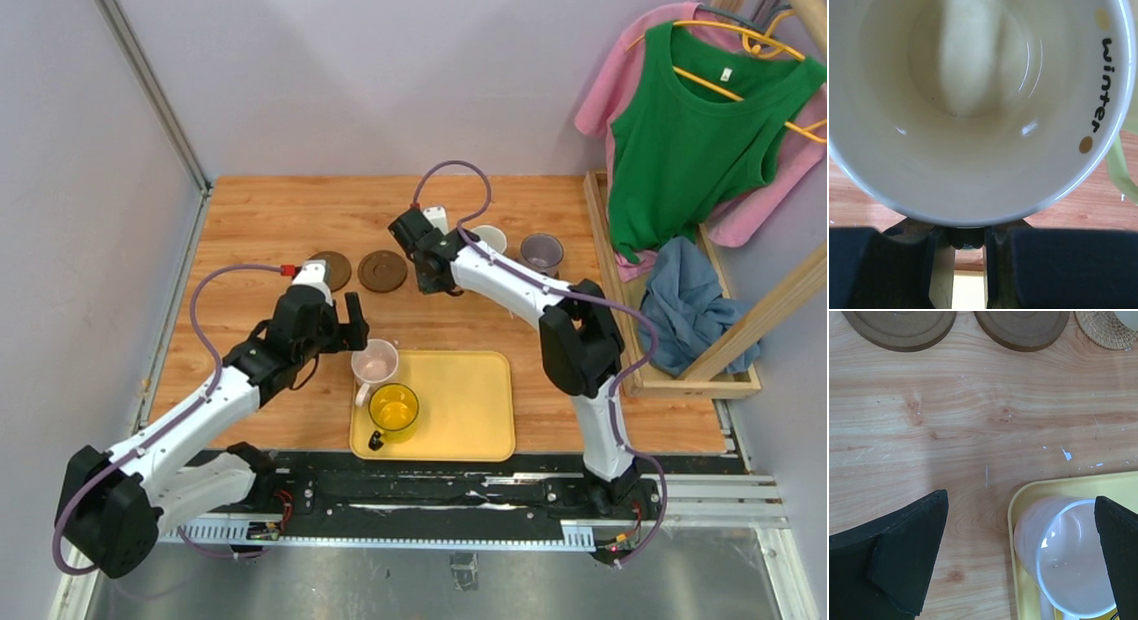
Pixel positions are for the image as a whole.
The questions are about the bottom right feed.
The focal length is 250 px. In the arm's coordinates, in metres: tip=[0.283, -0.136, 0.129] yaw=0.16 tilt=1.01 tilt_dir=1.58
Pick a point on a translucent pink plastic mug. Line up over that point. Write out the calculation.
Translucent pink plastic mug: at (1069, 562)
Going straight down, the gripper lands at: (994, 497)
Offset right in the image ~ 0.080 m
Offset up in the image ~ -0.067 m
Image right, in the arm's axes = (cos(yaw), sin(yaw)) = (cos(0.16), sin(0.16)) = (0.987, 0.159)
Image up, in the arm's axes = (-sin(yaw), cos(yaw)) = (-0.159, 0.987)
Move = offset right * image right + offset up * image up = 0.080 * (0.987, 0.159) + (-0.067) * (-0.159, 0.987) = (0.090, -0.053) m
Goal = tip + move = (0.283, -0.136) + (0.090, -0.053) = (0.373, -0.189) m
Length of the move = sqrt(0.090**2 + (-0.053)**2) = 0.104 m
Lined up before the move (within 0.02 m)? 0.104 >= 0.02, so no
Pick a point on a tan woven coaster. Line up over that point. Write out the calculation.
Tan woven coaster: at (1104, 321)
Going straight down, the gripper lands at: (994, 497)
Offset right in the image ~ 0.123 m
Offset up in the image ~ 0.213 m
Image right, in the arm's axes = (cos(yaw), sin(yaw)) = (cos(0.16), sin(0.16)) = (0.987, 0.159)
Image up, in the arm's axes = (-sin(yaw), cos(yaw)) = (-0.159, 0.987)
Move = offset right * image right + offset up * image up = 0.123 * (0.987, 0.159) + 0.213 * (-0.159, 0.987) = (0.088, 0.230) m
Goal = tip + move = (0.283, -0.136) + (0.088, 0.230) = (0.371, 0.094) m
Length of the move = sqrt(0.088**2 + 0.230**2) = 0.246 m
Lined up before the move (within 0.02 m)? 0.246 >= 0.02, so no
